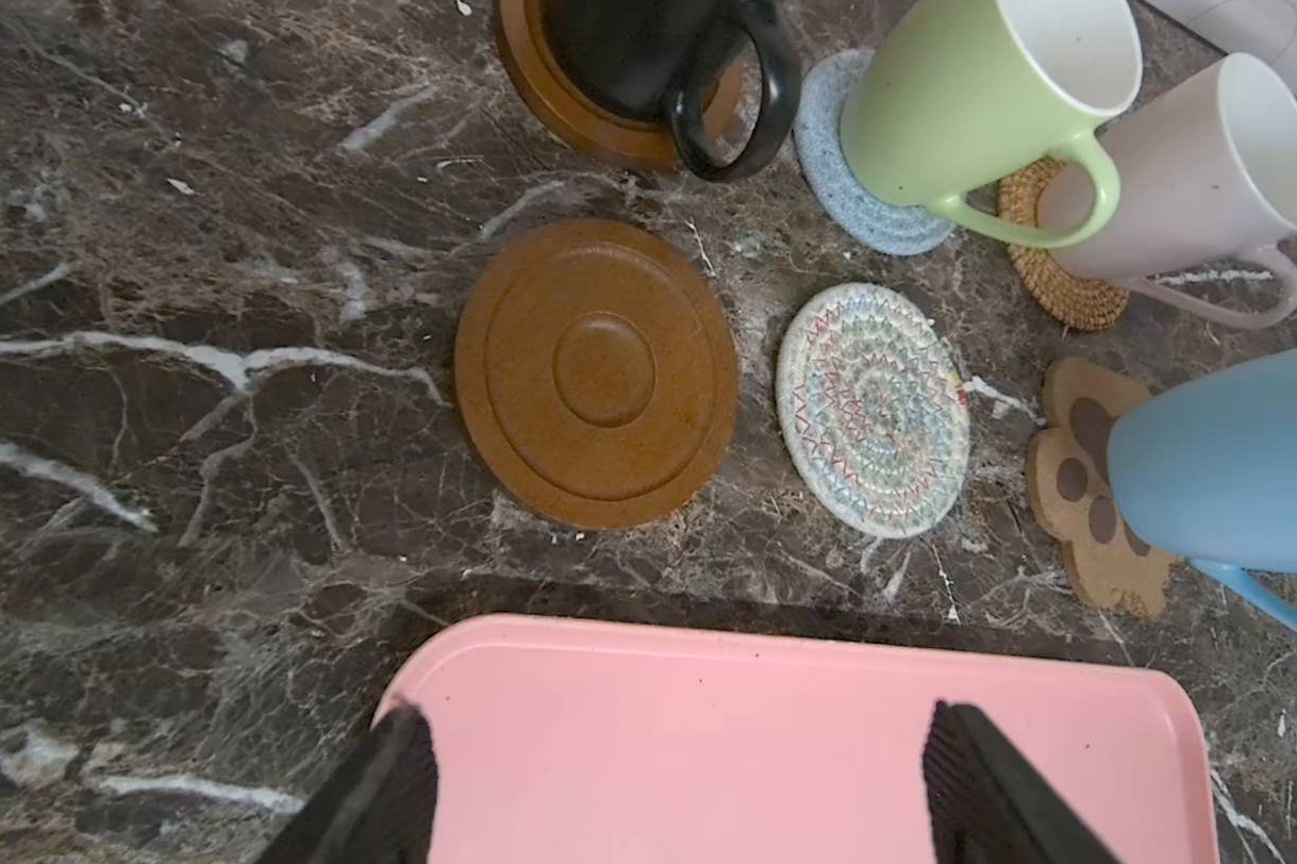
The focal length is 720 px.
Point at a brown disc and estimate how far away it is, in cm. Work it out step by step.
Pixel: (593, 343)
Opposite edges: (596, 219), (596, 528)
Size in pixels = 528 - 219 = 309 px
Physical size: about 10.7 cm
Distance from the camera = focal length * physical size / size in pixels = 720 * 10.7 / 309 = 24.9 cm
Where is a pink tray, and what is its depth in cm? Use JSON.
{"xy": [684, 817], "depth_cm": 24.3}
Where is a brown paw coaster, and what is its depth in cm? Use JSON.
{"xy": [1117, 569], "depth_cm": 36.1}
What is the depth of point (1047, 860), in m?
0.068
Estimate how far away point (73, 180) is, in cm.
21.3
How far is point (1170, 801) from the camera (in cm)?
34.1
